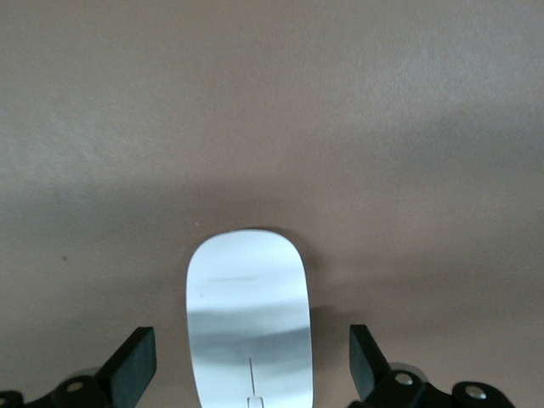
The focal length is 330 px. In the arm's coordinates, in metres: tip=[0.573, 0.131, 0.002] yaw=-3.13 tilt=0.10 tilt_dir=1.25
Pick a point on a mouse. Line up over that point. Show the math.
Mouse: at (248, 315)
Where the gripper would land: (253, 332)
Gap right in the image ≈ -0.002 m
Gap up in the image ≈ 0.011 m
Image right, in the arm's axes = (cos(yaw), sin(yaw)) = (cos(-3.13), sin(-3.13)) = (-1.000, -0.012)
Image up, in the arm's axes = (-sin(yaw), cos(yaw)) = (0.012, -1.000)
Move = gap right · image right + gap up · image up = -0.002 · (-1.000, -0.012) + 0.011 · (0.012, -1.000) = (0.002, -0.011) m
New position = tip + move = (0.573, 0.131) + (0.002, -0.011) = (0.575, 0.120) m
Length of the move = √(0.002² + (-0.011)²) = 0.011 m
Lined up to begin with (within 0.02 m)? 0.011 < 0.02, so yes
